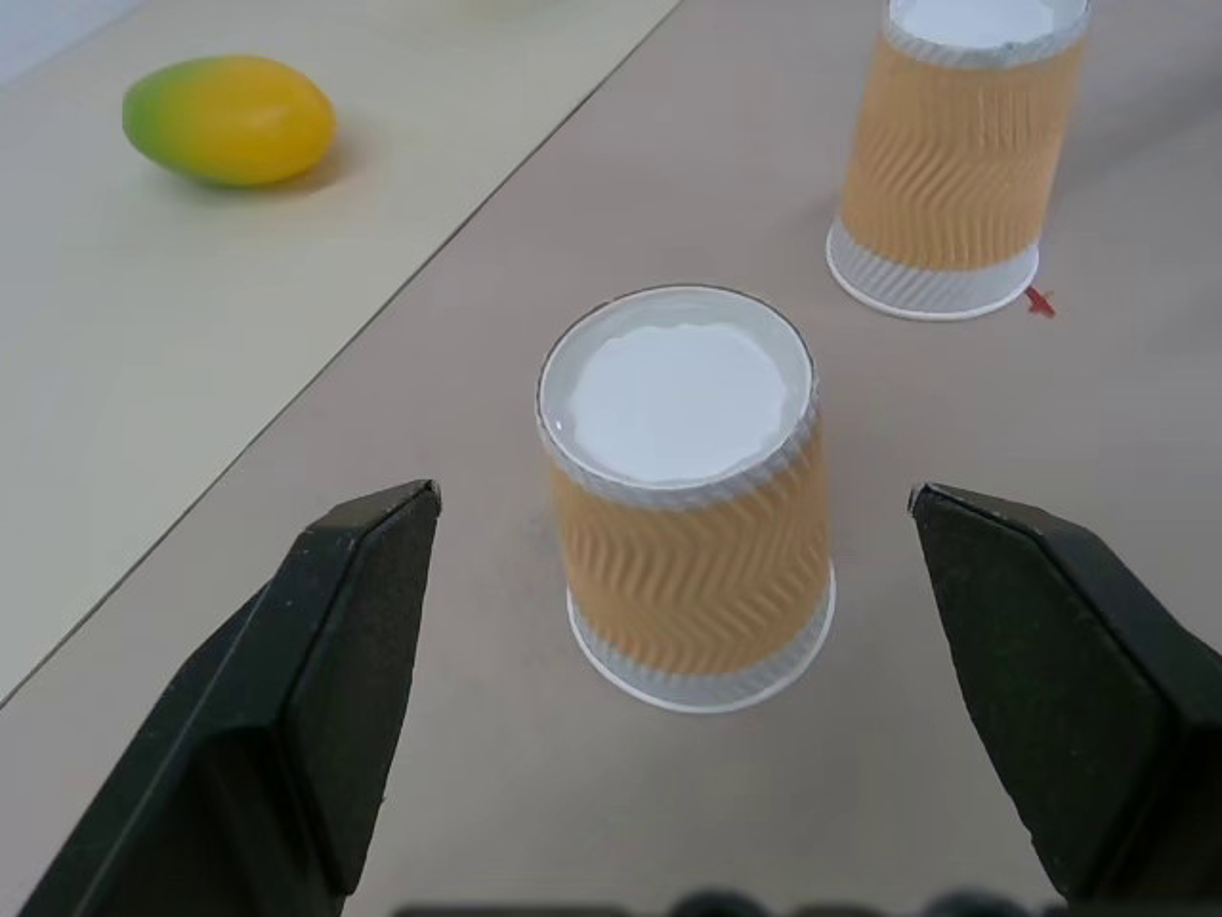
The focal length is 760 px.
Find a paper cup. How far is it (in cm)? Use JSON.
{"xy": [680, 428], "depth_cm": 14.4}
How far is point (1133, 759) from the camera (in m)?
0.063
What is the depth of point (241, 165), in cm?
34.2
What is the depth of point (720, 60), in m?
0.377
